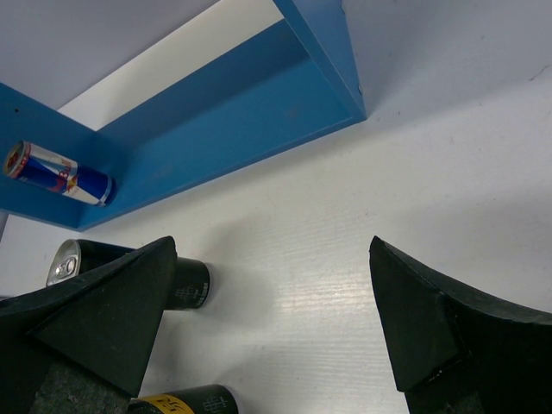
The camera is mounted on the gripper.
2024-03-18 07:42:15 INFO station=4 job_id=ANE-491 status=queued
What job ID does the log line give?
ANE-491
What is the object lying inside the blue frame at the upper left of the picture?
A blue and silver drink can
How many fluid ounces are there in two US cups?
16 fluid ounces
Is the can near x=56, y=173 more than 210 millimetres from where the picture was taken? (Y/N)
Y
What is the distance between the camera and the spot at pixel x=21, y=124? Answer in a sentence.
The distance between the lens and the spot at pixel x=21, y=124 is 524 millimetres.
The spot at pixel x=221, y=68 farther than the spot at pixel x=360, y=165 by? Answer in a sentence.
The spot at pixel x=221, y=68 is farther from the camera than the spot at pixel x=360, y=165 by 158 millimetres.
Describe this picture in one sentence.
A gripper's two dark fingers reach over a pale surface where two dark cans lie on their sides, with another can lying in a blue shelf or box.
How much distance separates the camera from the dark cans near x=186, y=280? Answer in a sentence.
The camera's distance to the dark cans near x=186, y=280 comes out to 347 millimetres.
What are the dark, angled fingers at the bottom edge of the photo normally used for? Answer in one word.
Gripping
